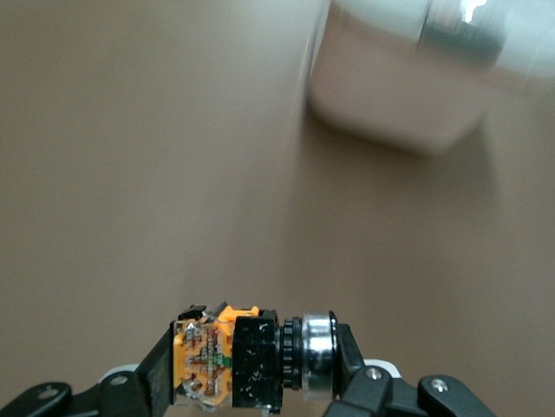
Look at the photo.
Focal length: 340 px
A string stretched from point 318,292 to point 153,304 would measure 13.6 cm.
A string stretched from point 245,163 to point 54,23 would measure 27.6 cm.
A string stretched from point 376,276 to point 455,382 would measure 21.4 cm.
